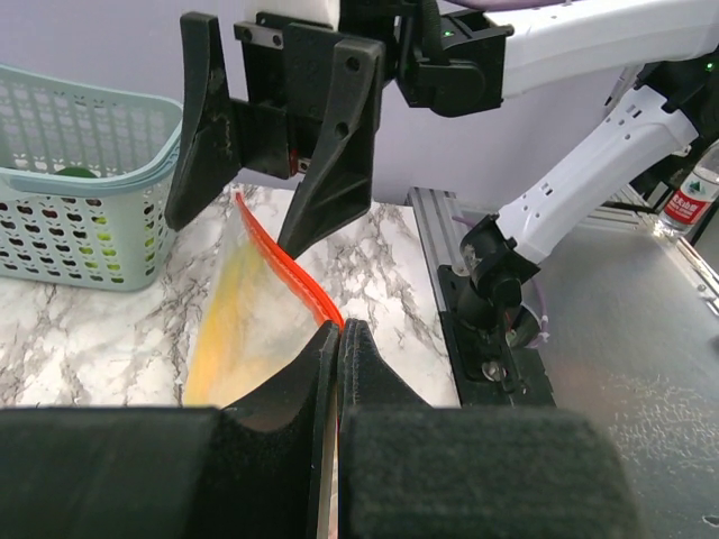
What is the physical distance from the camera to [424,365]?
0.537 meters

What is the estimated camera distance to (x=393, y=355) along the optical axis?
539mm

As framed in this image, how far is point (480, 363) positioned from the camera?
54.8 cm

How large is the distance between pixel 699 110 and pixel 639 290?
0.434 meters

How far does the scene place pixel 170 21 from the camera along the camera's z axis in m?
0.592

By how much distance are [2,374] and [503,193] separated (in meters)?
0.779

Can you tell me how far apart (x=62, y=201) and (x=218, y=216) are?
256 millimetres

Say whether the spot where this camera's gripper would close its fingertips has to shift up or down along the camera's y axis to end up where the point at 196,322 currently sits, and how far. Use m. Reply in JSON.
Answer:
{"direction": "down", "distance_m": 0.037}

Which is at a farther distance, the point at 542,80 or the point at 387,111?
the point at 387,111

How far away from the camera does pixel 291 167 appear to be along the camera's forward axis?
29.9cm

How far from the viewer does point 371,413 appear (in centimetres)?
3.4

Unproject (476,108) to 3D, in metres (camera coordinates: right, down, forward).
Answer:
(0.087, -0.129, 0.338)

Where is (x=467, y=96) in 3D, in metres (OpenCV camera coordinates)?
(0.077, -0.133, 0.325)

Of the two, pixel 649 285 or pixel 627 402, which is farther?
pixel 649 285

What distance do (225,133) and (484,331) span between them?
1.376 feet

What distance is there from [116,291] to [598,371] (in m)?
0.621

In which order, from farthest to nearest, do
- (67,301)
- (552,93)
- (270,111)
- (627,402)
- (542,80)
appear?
(552,93) > (627,402) > (67,301) > (542,80) > (270,111)

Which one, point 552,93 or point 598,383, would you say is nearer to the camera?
point 598,383

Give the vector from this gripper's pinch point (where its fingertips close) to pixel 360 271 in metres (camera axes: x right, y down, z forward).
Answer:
(0.002, -0.025, 0.486)

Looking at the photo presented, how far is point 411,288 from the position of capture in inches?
24.89

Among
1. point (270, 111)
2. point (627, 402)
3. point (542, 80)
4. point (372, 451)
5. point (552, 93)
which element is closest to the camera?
point (372, 451)

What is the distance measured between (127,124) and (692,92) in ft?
1.957

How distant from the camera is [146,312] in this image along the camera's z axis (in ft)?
1.660

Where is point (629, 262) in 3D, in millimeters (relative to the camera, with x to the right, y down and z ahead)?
(486, -24, 799)

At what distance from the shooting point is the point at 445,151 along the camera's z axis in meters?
0.763

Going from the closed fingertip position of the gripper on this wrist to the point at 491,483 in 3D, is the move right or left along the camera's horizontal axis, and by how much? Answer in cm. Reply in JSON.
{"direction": "right", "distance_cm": 1.6}

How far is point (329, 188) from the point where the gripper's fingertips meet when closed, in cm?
12.9
